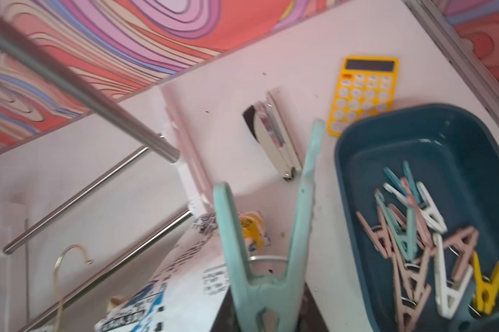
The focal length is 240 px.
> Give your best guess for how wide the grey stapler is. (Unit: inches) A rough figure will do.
2 in
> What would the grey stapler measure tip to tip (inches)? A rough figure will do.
6 in
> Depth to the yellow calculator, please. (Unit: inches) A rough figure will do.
15 in
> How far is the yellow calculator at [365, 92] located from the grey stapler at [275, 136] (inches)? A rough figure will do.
6 in
